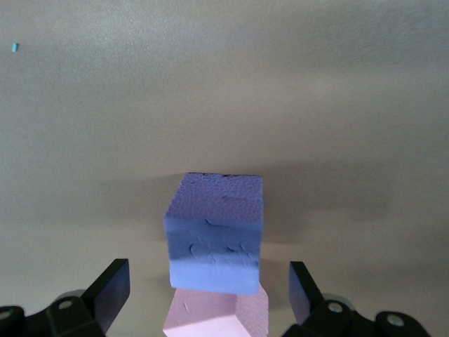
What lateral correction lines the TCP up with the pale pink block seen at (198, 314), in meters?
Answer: Left by 0.011 meters.
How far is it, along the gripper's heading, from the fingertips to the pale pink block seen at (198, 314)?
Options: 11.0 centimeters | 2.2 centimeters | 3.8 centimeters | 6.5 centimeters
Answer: 3.8 centimeters
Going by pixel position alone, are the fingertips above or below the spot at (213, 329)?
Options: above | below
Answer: above
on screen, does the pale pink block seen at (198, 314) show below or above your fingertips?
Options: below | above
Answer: below
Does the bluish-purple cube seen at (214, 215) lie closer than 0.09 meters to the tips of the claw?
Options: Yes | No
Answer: Yes
